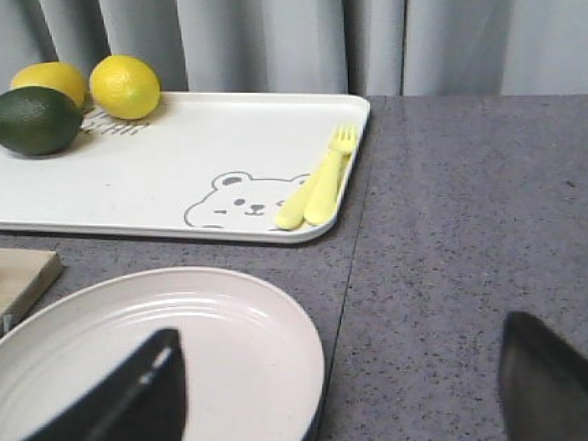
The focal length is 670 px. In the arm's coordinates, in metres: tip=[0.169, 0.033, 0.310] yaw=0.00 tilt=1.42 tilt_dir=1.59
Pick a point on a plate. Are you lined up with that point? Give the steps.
Plate: at (248, 339)
Going straight down, the gripper lands: below the picture
Error right in the picture ≈ -0.081 m
Error up in the picture ≈ 0.229 m
Picture right, in the arm's axes = (cos(yaw), sin(yaw)) = (cos(0.00), sin(0.00)) = (1.000, 0.000)
Picture up, in the arm's axes = (-sin(yaw), cos(yaw)) = (0.000, 1.000)
Move = error right * picture right + error up * picture up = -0.081 * (1.000, 0.000) + 0.229 * (0.000, 1.000) = (-0.081, 0.229) m
New position = tip + move = (0.169, 0.033) + (-0.081, 0.229) = (0.088, 0.262) m
Length of the move = sqrt((-0.081)^2 + 0.229^2) = 0.243 m
Lined up (within 0.02 m)? 0.243 >= 0.02, so no
